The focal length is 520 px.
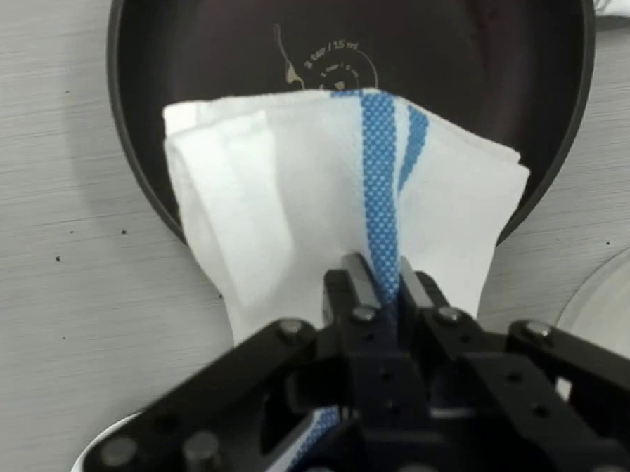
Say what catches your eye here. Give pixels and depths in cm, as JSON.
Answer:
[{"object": "towel", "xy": [307, 199], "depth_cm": 16.4}, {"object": "pan", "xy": [425, 51], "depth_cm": 37.5}]

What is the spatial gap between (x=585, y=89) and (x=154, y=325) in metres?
0.356

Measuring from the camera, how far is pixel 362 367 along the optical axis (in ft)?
0.335

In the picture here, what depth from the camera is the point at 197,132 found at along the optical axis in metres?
0.162

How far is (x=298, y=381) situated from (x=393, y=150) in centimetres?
7.6

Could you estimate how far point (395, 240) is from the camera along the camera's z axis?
0.508ft

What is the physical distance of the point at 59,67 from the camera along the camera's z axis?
0.351m

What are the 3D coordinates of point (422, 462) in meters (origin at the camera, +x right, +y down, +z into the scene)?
(0.015, 0.033, 0.076)

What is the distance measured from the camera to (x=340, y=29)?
364 millimetres

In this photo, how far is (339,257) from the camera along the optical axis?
0.166 m

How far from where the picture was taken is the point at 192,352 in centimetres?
42.6

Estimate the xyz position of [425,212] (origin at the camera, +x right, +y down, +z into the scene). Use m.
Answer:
(0.037, -0.008, 0.178)

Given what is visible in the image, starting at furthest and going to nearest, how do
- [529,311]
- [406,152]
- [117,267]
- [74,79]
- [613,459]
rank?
1. [529,311]
2. [117,267]
3. [74,79]
4. [406,152]
5. [613,459]

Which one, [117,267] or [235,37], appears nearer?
[235,37]

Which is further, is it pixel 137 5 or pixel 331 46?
pixel 331 46

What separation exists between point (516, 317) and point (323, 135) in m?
0.366

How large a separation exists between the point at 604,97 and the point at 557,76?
89 millimetres

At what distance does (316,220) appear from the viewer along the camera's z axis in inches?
6.49
